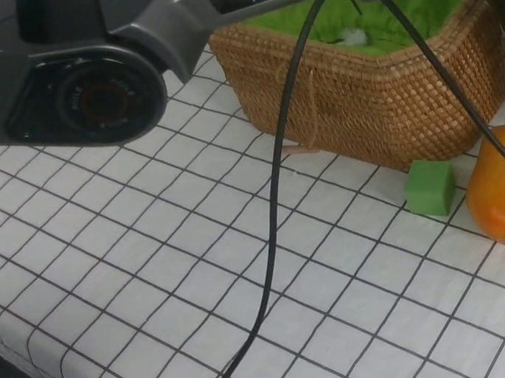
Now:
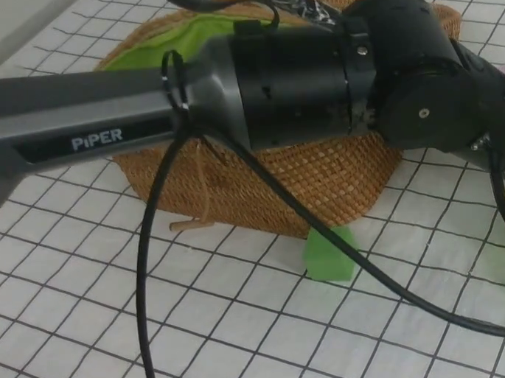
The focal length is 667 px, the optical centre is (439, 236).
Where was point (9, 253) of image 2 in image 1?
[125, 164]
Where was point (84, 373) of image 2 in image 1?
[192, 281]
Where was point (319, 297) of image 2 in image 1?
[417, 229]
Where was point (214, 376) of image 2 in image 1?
[314, 296]
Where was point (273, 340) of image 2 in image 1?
[371, 267]
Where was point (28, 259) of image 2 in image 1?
[143, 171]
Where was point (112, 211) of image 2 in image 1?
[222, 132]
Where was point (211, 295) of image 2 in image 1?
[313, 219]
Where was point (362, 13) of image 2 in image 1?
moved
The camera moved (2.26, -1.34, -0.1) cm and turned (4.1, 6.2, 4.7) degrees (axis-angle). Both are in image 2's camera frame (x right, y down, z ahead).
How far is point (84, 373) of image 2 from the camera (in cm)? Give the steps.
Match in image 1: (192, 281)
Lens distortion: small
With the camera's turn undone = (192, 281) rotated by (-4.1, -6.2, -4.7) degrees = (110, 357)
Shift in x = 110 − 84 = 26 px
Pixels from centre = 110 − 439 = -329 px
Depth = (focal length × move right − pixels from centre × move ahead) / shift = (667 × 2.26 − (-329) × (-0.1)) / 26 = (1507.42 − 32.9) / 26 = 1474.52 / 26 = 56.7 cm
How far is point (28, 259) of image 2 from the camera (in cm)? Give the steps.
Match in image 1: (143, 171)
Lens distortion: small
With the camera's turn undone = (143, 171) rotated by (-4.1, -6.2, -4.7) degrees = (50, 245)
Shift in x = 50 − 28 = 22 px
Pixels from centre = 50 − 439 = -389 px
Depth = (focal length × move right − pixels from centre × move ahead) / shift = (667 × 2.26 − (-389) × (-0.1)) / 22 = (1507.42 − 38.9) / 22 = 1468.52 / 22 = 66.8 cm
